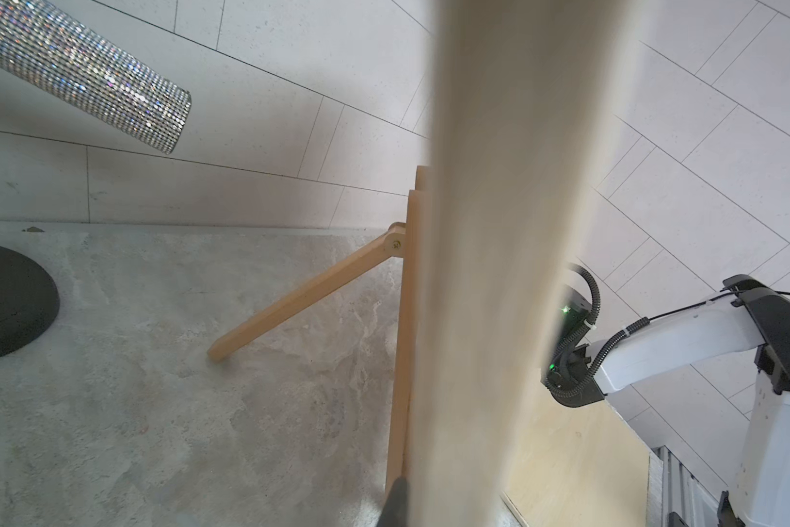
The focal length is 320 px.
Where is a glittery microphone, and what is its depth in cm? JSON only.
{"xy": [72, 49], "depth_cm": 16.4}
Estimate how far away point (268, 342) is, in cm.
35.7
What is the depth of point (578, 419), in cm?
59.0
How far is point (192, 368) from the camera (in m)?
0.299
